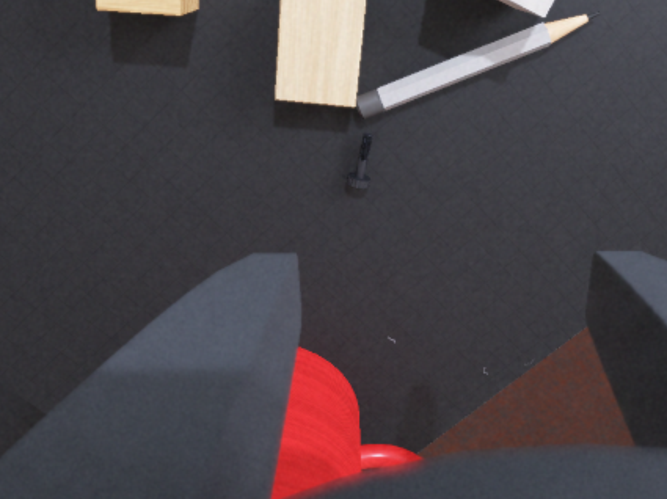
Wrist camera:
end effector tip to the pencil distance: 13.0 cm.
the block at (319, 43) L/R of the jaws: Left.
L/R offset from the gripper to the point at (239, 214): 7.2 cm left.
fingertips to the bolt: 13.0 cm.
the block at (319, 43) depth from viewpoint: 21.2 cm.
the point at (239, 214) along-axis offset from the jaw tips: 12.8 cm.
